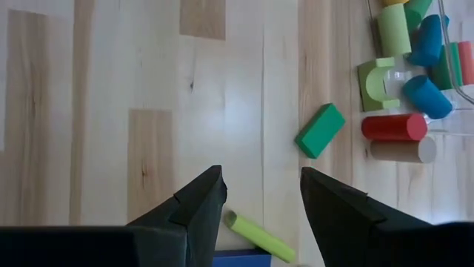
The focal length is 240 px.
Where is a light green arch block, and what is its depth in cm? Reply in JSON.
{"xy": [378, 101], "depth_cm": 28.5}
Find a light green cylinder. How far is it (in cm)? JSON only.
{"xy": [392, 21], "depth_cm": 29.3}
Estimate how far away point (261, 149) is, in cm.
25.7
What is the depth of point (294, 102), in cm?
27.2
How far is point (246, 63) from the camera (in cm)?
25.3
